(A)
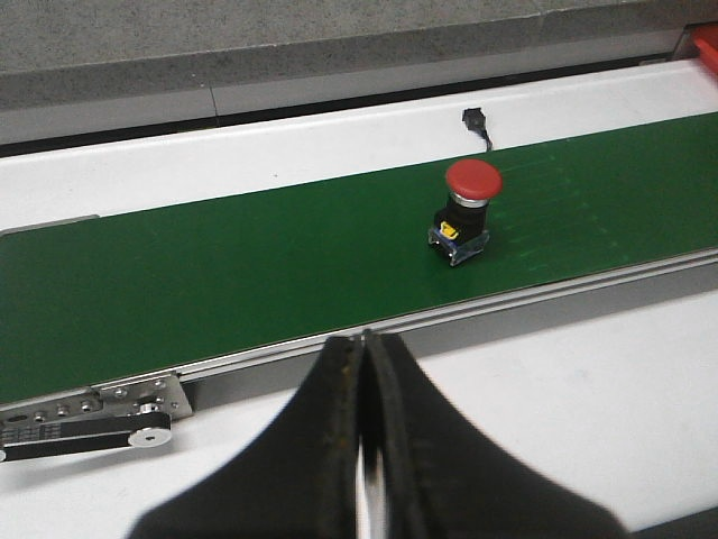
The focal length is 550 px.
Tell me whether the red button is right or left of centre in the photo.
right

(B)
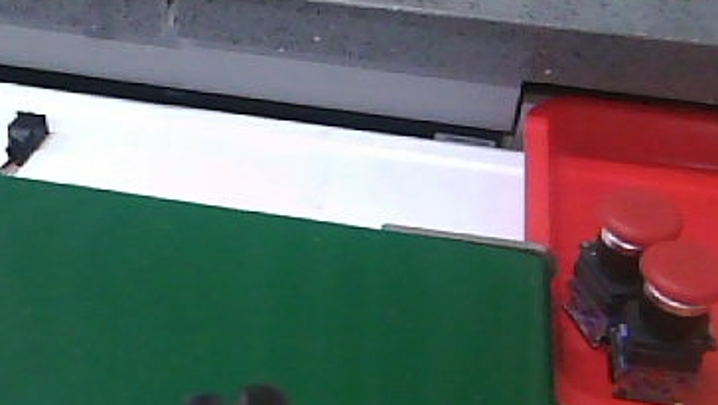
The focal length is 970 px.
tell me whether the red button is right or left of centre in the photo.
right

